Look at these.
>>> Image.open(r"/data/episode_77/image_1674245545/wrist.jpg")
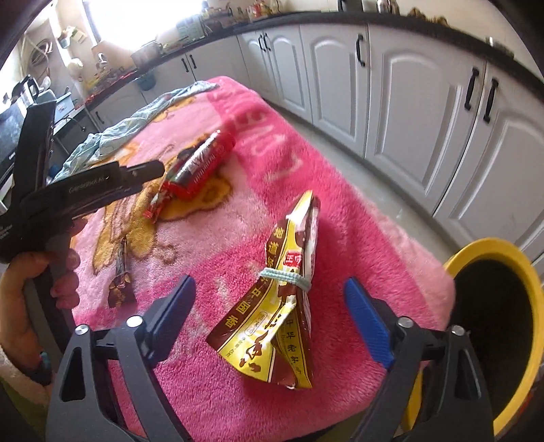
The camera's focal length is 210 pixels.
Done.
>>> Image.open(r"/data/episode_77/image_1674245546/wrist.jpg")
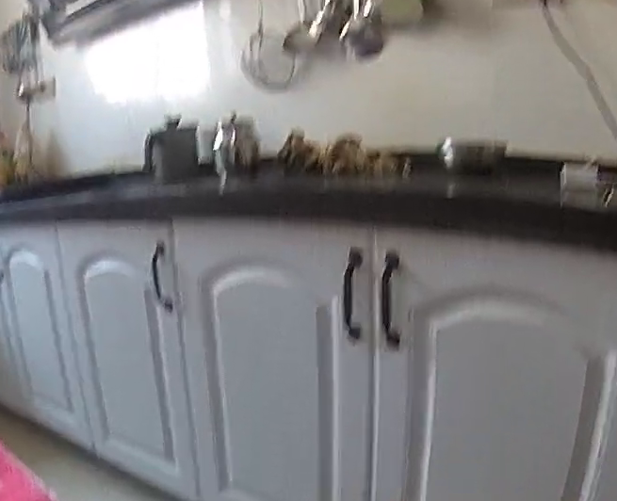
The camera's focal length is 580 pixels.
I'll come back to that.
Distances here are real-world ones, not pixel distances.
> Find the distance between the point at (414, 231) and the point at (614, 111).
They're about 62.7 cm apart.
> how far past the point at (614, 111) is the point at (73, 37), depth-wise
85.1 cm more distance.
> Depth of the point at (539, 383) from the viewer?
It's 65.3 cm away.
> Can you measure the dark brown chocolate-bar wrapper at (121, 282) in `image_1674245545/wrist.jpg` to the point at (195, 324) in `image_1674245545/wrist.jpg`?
Around 8.9 cm.
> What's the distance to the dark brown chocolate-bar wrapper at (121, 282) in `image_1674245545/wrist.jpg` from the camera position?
The camera is 15.2 cm from the dark brown chocolate-bar wrapper at (121, 282) in `image_1674245545/wrist.jpg`.
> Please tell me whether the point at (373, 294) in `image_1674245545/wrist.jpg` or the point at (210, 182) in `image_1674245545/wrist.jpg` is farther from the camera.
The point at (210, 182) in `image_1674245545/wrist.jpg` is the farther one.
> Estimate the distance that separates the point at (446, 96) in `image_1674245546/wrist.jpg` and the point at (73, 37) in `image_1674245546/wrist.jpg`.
roughly 134.9 cm
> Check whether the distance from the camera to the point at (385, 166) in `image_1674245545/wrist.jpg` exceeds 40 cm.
Yes
